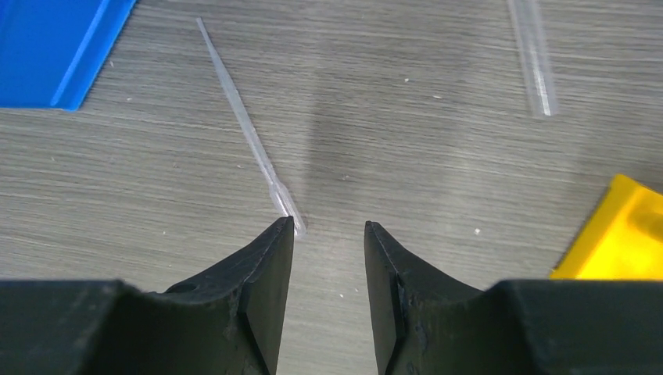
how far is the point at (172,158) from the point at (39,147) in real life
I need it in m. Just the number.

0.102

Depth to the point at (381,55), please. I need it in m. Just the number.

0.206

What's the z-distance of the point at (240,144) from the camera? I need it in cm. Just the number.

22.7

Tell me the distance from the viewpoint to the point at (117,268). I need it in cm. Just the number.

25.8

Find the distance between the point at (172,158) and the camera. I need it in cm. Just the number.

23.4

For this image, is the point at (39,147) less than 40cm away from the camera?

yes

